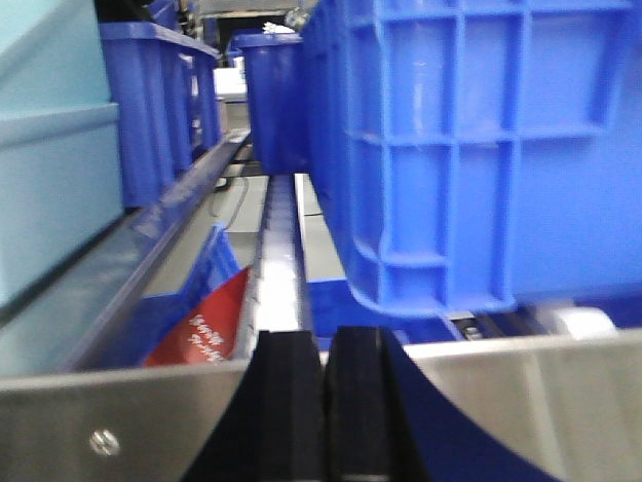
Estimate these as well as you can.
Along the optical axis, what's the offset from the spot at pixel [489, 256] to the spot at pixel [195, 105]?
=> 47.8 cm.
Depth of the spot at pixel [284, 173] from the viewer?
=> 65.7 cm.
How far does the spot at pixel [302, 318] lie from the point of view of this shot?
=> 28.3 cm.
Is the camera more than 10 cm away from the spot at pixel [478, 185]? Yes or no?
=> Yes.
